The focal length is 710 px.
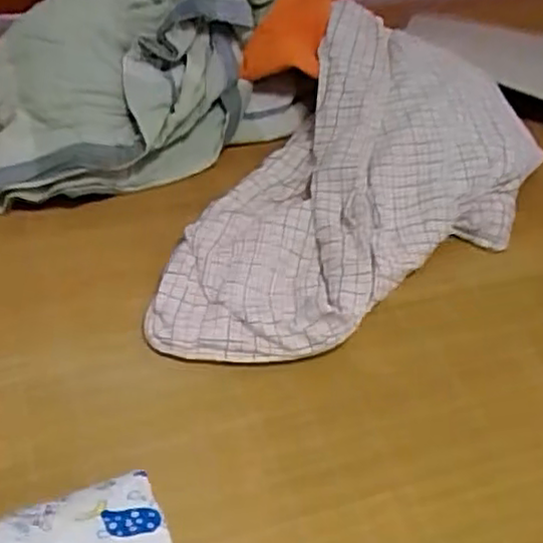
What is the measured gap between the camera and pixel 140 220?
2.789ft

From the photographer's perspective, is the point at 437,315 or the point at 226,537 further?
the point at 437,315

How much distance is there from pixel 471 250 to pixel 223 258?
0.30 meters

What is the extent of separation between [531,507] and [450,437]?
3.36 inches

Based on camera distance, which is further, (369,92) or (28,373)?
(369,92)

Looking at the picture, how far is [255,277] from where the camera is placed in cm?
75.1

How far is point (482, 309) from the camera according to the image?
30.48 inches

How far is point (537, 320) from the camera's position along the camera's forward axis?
766mm

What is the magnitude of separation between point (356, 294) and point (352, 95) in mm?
313

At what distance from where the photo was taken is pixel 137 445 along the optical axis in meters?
0.60

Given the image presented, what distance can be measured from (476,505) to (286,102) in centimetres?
59.3

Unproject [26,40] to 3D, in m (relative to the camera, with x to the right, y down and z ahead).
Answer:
(-0.293, -0.276, 0.827)

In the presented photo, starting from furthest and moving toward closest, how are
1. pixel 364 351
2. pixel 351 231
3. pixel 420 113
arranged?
1. pixel 420 113
2. pixel 351 231
3. pixel 364 351

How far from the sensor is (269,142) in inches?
38.10

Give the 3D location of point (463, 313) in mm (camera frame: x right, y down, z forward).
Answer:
(204, 44, 767)

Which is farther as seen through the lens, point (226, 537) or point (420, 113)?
point (420, 113)

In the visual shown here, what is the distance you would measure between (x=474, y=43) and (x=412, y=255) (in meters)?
0.64

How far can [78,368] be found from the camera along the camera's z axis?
26.40 inches

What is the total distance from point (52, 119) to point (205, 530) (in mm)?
479

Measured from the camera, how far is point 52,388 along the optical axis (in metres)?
0.65

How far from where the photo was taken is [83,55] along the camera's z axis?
33.34 inches

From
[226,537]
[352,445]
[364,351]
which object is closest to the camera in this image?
[226,537]

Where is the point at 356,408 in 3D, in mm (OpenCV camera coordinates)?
(79, 126, 668)
